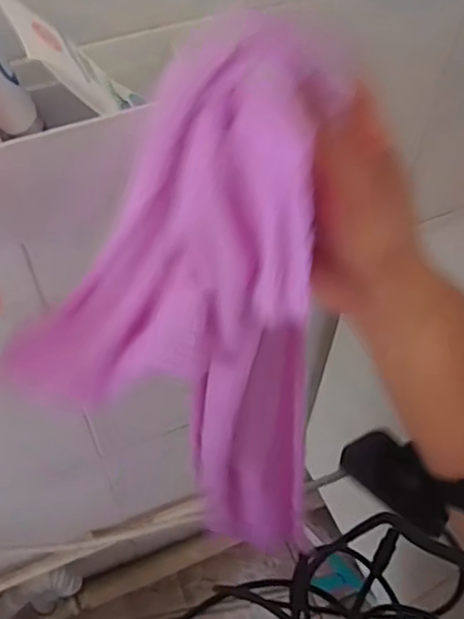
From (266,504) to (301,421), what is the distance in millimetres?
67

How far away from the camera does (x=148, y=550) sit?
3.915 feet

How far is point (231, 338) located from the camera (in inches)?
11.27

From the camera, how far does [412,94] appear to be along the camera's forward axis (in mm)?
532

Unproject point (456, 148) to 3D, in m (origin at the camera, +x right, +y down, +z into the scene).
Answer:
(0.236, -0.171, 0.624)

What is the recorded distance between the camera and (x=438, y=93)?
552 millimetres

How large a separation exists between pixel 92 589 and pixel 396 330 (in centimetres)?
112.5

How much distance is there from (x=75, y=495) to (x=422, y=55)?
734 millimetres

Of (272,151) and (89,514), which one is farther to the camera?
(89,514)

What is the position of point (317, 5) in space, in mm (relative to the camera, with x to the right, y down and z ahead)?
(62, -222, 425)

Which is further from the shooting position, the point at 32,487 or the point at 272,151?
the point at 32,487

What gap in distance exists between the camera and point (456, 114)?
23.07 inches

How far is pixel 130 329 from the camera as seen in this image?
11.29 inches

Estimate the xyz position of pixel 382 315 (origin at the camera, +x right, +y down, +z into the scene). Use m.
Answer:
(0.069, 0.003, 0.274)

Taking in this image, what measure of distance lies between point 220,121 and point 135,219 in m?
0.064

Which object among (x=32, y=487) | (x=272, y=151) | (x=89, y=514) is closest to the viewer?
(x=272, y=151)

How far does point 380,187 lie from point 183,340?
11.0cm

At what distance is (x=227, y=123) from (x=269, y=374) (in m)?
0.155

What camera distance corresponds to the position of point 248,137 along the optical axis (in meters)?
0.225

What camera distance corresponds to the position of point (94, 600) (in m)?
1.182

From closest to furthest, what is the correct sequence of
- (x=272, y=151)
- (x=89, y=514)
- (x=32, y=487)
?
(x=272, y=151)
(x=32, y=487)
(x=89, y=514)

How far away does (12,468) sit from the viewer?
77.2cm
